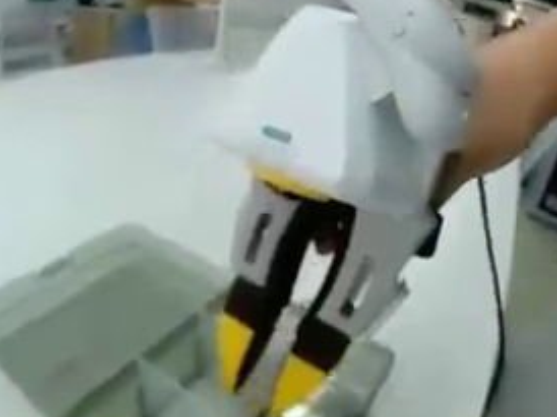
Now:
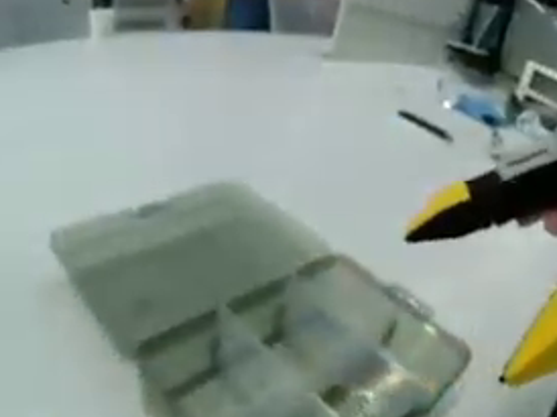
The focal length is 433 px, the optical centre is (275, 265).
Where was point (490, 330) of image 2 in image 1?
[408, 325]
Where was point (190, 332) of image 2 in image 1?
[114, 387]
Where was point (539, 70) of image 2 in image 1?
hidden
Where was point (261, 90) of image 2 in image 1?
[148, 118]
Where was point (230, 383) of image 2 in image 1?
out of view
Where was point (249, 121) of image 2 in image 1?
[139, 152]
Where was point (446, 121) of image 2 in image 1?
hidden
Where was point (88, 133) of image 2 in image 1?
out of view
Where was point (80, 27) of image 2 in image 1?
out of view
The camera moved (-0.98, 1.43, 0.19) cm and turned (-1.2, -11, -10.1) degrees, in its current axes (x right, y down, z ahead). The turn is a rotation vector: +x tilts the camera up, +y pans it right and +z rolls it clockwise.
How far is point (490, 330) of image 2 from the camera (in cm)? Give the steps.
Same point in image 1: (408, 325)
Lens distortion: too large to triangulate
Depth ≈ 33.8 cm
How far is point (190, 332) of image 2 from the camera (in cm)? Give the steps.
Same point in image 1: (114, 387)
Lens distortion: too large to triangulate
Depth ≈ 22.5 cm
